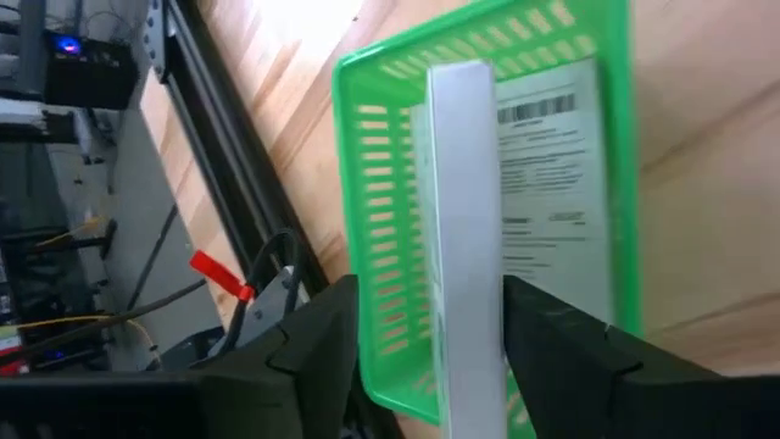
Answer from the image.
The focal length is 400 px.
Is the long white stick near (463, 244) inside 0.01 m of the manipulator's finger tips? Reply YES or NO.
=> NO
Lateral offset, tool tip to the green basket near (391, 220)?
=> Maybe 0.011 m left.
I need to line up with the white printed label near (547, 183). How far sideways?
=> Looks like 0.048 m right.
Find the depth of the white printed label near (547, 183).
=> That's 0.149 m.
